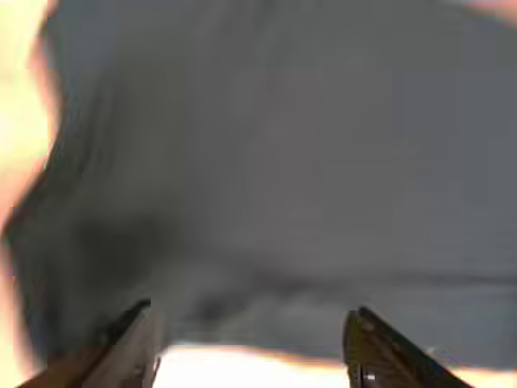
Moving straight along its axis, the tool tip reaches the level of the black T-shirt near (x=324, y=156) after 212 millimeters.
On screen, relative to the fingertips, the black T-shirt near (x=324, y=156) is higher.
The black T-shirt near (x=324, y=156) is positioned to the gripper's right.
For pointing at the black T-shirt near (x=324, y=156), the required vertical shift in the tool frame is down.
